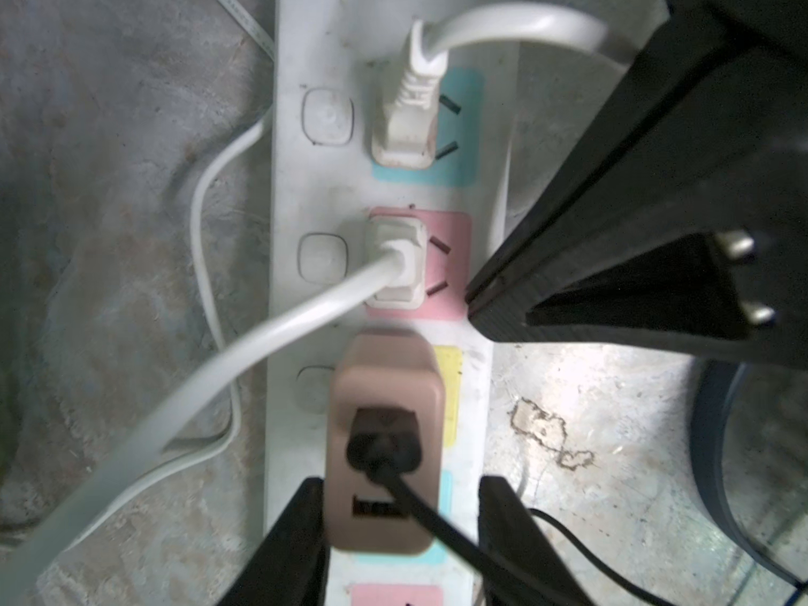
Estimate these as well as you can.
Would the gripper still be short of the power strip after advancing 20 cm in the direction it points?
no

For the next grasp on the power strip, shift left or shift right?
left

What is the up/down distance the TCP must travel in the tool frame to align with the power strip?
11.0 cm up

